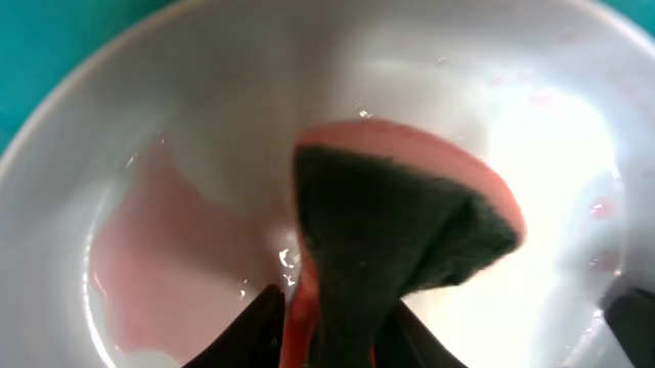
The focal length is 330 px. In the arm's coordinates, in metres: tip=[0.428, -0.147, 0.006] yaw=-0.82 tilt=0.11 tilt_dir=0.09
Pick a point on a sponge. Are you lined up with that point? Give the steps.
Sponge: at (410, 219)
Where the gripper would land: (325, 302)
Error right in the image ≈ 0.024 m
Error up in the image ≈ 0.024 m
Image right, in the arm's axes = (cos(yaw), sin(yaw)) = (cos(-0.82), sin(-0.82)) = (0.682, -0.731)
Image up, in the arm's axes = (-sin(yaw), cos(yaw)) = (0.731, 0.682)
Move = error right × image right + error up × image up = 0.024 × (0.682, -0.731) + 0.024 × (0.731, 0.682) = (0.034, -0.001) m
Goal = tip + move = (0.428, -0.147) + (0.034, -0.001) = (0.462, -0.148) m
Length of the move = √(0.034² + (-0.001)²) = 0.034 m
Lined up (within 0.02 m)? 0.034 ≥ 0.02, so no
